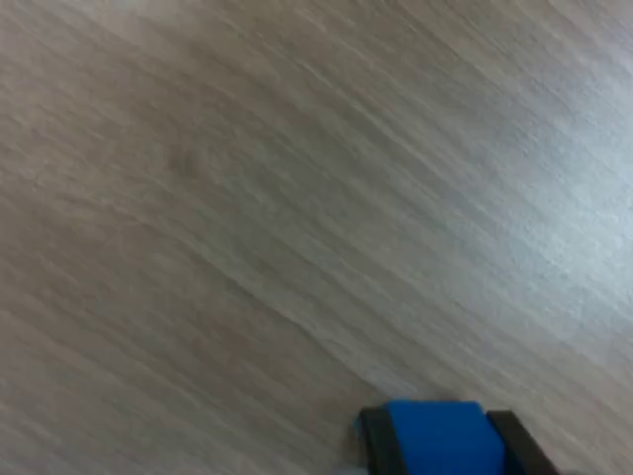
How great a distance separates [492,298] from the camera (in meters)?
0.167

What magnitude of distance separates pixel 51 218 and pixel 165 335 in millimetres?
40

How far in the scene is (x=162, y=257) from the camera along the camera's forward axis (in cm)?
15.4

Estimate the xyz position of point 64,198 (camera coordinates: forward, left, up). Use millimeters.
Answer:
(149, 61, 10)

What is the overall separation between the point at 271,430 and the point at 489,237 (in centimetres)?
7.9

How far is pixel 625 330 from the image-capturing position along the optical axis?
0.174 metres

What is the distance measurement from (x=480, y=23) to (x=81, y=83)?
10.1 cm

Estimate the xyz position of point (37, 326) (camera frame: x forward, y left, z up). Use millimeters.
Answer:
(152, 69, -22)

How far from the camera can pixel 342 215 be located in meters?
0.159

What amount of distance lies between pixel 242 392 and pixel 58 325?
5.0 cm

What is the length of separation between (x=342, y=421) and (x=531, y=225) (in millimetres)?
74

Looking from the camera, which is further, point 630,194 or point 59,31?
point 630,194

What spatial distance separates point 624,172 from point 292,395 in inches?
4.30

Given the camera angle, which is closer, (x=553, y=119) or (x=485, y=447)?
(x=485, y=447)

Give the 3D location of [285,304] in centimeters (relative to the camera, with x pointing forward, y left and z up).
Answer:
(16.0, 0.8, -1.7)

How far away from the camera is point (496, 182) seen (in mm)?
163

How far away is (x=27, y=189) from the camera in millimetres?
148

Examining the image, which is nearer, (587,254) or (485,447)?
(485,447)

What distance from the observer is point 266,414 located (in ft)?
0.535

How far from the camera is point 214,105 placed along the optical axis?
15.1 cm

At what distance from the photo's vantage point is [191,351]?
15.8 centimetres
